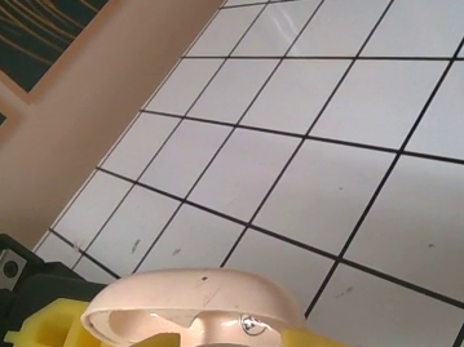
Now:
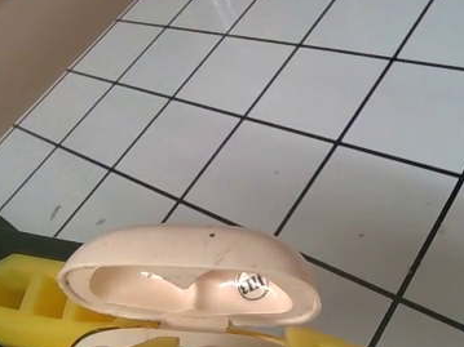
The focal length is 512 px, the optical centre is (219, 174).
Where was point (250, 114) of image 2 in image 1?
[311, 132]
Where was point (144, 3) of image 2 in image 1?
[205, 37]
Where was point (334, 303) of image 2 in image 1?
[403, 318]
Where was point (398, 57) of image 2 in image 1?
[459, 56]
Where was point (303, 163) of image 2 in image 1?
[366, 176]
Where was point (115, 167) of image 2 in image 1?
[187, 197]
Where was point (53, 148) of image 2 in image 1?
[131, 186]
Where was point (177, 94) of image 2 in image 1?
[241, 121]
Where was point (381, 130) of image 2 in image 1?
[447, 134]
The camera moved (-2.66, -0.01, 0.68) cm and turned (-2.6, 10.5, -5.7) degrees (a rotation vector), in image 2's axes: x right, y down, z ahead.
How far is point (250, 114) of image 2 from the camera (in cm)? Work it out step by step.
Match in image 1: (311, 132)
Lens distortion: small
With the camera's turn undone = (311, 132) rotated by (2.6, -10.5, 5.7) degrees = (221, 114)
Parallax in x = 221 − 250 = -29 px
Pixels from centre = 221 − 219 = 2 px
Depth = (focal length × move right − pixels from centre × move ahead) / parallax = (512 × (-2.66) − 2 × 0.68) / (-29) = (-1361.92 − 1.36) / (-29) = -1363.28 / (-29) = 47.0 cm
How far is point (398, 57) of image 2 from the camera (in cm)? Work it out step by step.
Match in image 1: (459, 56)
Lens distortion: small
With the camera's turn undone = (459, 56) rotated by (2.6, -10.5, 5.7) degrees = (365, 59)
Parallax in x = 365 − 398 = -33 px
Pixels from centre = 365 − 219 = 146 px
Depth = (focal length × move right − pixels from centre × move ahead) / parallax = (512 × (-2.66) − 146 × 0.68) / (-33) = (-1361.92 − 99.28) / (-33) = -1461.2 / (-33) = 44.3 cm
